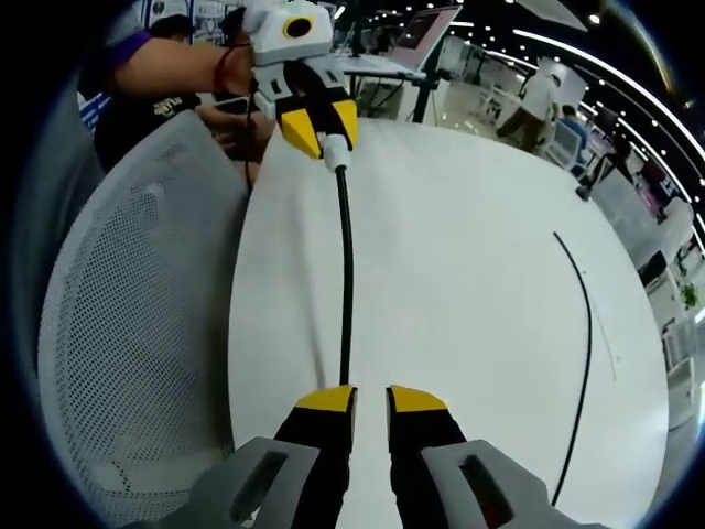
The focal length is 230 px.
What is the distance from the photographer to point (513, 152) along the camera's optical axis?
57.0 centimetres

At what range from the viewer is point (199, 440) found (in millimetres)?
128

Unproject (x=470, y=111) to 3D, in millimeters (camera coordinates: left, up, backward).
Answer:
(-2117, 3204, -3405)

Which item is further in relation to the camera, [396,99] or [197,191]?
[396,99]

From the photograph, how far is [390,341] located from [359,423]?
0.083 m

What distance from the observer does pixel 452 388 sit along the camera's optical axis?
0.640 feet

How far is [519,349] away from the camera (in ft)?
0.728

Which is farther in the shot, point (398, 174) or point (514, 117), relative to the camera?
point (514, 117)

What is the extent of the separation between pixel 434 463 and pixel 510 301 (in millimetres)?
271

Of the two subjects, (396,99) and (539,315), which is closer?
(539,315)

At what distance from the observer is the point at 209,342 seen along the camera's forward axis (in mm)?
195

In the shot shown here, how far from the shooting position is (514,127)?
2444 mm

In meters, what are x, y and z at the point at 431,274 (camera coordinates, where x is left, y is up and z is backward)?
(-0.079, 0.000, -0.263)

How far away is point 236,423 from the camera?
0.501ft

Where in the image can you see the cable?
[347, 277]

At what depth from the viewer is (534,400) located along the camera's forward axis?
0.617 ft

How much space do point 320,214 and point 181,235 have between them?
17.5 cm

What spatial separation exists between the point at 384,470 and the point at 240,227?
33.3 cm
